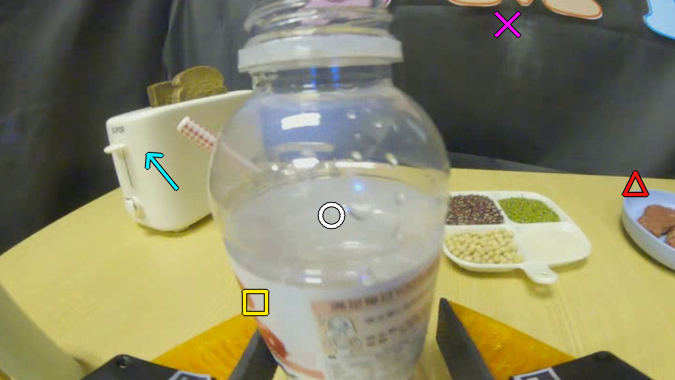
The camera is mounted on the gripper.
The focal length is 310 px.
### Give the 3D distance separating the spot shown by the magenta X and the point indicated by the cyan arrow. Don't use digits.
sixty-two centimetres

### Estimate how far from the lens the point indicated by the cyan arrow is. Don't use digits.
twenty-nine centimetres

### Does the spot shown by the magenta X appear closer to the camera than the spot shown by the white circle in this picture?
no

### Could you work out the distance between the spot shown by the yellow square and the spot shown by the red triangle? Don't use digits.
fifty-six centimetres

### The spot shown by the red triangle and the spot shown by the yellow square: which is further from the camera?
the spot shown by the red triangle

